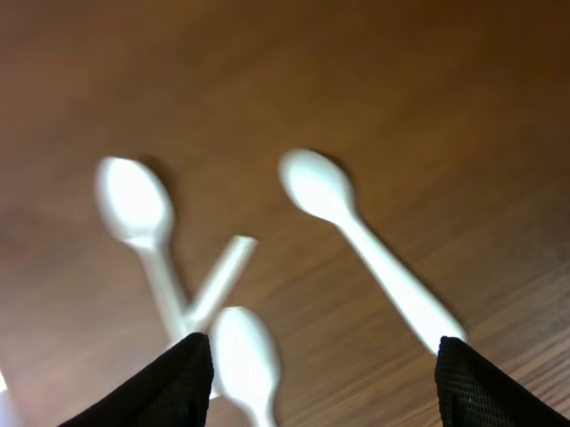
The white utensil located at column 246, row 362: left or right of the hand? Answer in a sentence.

With the gripper as reference, the white utensil located at column 246, row 362 sits to the left.

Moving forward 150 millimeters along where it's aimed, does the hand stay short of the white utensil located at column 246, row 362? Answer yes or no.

no

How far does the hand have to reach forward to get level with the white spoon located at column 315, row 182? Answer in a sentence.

For the fingertips to be even with the white spoon located at column 315, row 182, the arm must advance 0.170 meters.

